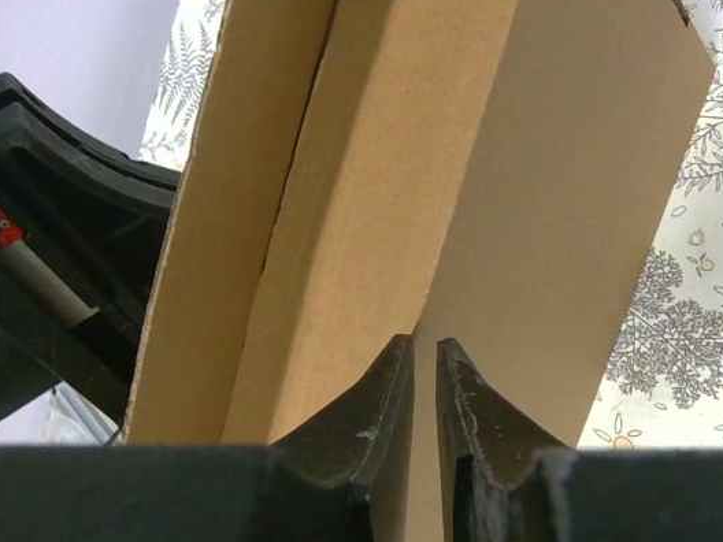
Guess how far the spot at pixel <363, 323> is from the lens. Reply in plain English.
15.9 cm.
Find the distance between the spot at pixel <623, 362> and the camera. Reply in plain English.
It's roughly 28.7 cm from the lens.
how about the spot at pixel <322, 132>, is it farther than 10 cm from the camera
yep
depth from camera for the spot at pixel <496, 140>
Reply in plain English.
Estimated at 14.7 cm.
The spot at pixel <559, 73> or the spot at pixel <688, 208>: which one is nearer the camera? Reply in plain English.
The spot at pixel <559, 73> is closer to the camera.
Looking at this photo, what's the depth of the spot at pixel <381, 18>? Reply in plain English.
I'd estimate 15.9 cm.
